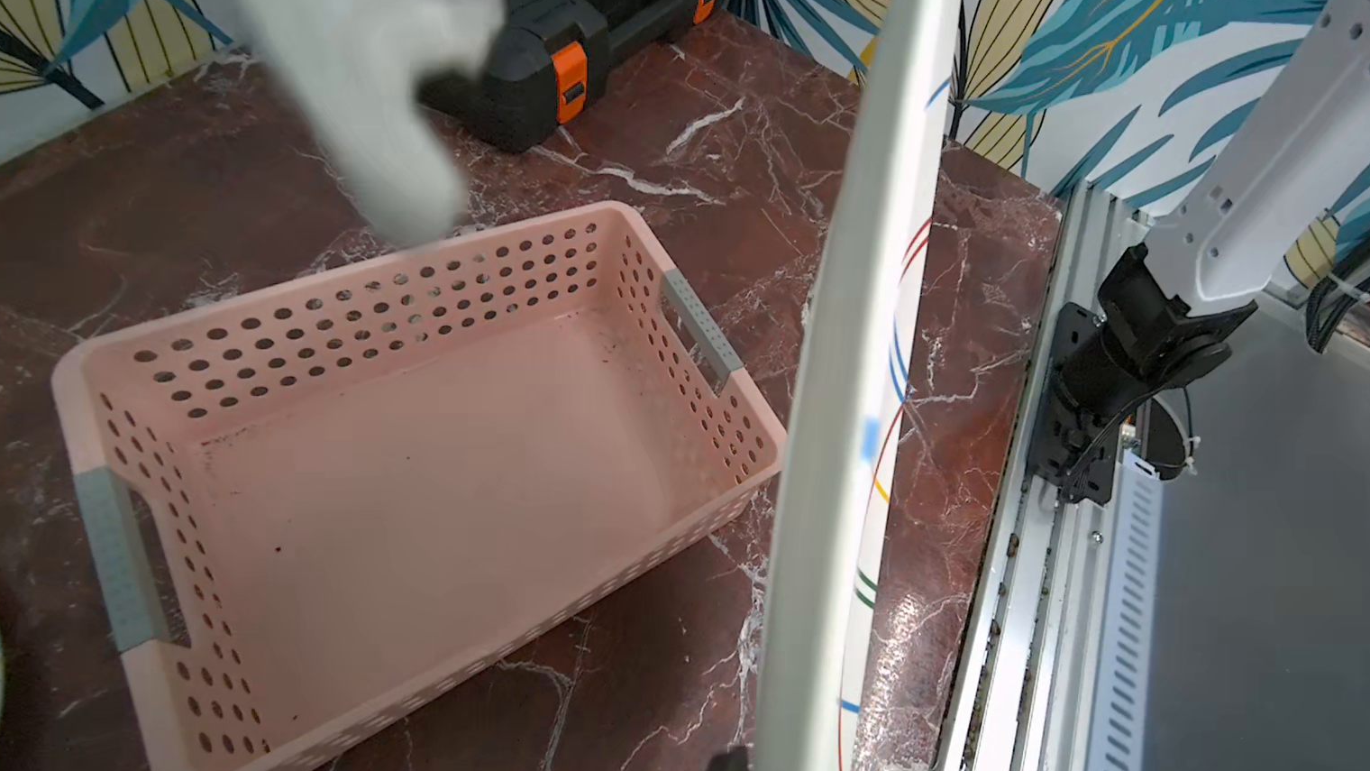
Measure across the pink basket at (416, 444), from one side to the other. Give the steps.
Real span ≈ 22.0 cm
Edge pixels: (370, 260), (486, 664)
Span in pixels = √((486 - 370)² + (664 - 260)²) = 420 px
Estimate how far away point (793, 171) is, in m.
0.60
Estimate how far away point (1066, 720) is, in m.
0.41
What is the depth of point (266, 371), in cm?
34.4
